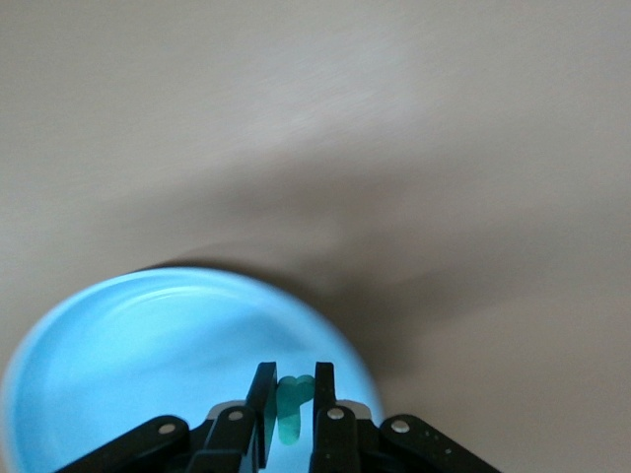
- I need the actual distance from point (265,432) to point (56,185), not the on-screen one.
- 170 millimeters
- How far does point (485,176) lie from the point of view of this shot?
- 196 millimeters
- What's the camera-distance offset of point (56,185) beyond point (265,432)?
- 70 millimeters
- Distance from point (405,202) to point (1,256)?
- 225 millimeters
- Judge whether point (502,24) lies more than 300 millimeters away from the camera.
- no
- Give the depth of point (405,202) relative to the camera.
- 201 millimeters
